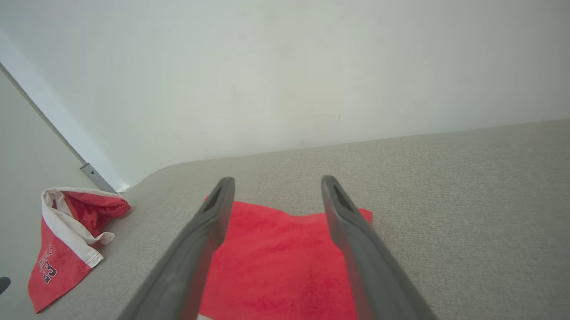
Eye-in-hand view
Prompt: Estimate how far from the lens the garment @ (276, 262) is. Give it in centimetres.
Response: About 21.3cm

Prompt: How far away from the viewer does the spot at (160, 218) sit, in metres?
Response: About 0.412m

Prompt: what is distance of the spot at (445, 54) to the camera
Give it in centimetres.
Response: About 40.9cm

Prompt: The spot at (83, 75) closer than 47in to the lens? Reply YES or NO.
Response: YES

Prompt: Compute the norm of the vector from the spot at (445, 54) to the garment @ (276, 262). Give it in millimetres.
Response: About 496mm

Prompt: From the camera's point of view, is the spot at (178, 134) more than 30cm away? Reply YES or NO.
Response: YES

